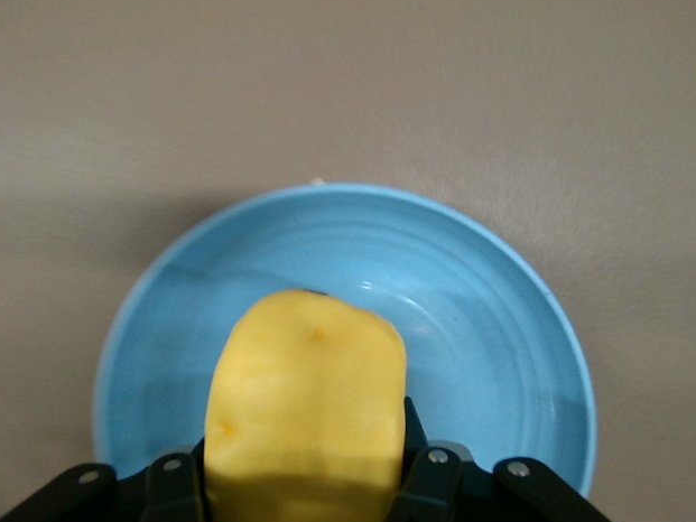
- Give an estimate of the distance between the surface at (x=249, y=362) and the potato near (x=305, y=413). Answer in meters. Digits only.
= 0.021
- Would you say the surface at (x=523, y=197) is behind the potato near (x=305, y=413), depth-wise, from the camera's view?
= yes
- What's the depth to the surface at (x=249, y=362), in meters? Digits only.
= 0.120
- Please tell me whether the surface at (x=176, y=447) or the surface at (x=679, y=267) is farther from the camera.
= surface at (x=679, y=267)
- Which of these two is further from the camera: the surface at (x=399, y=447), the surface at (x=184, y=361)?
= surface at (x=184, y=361)
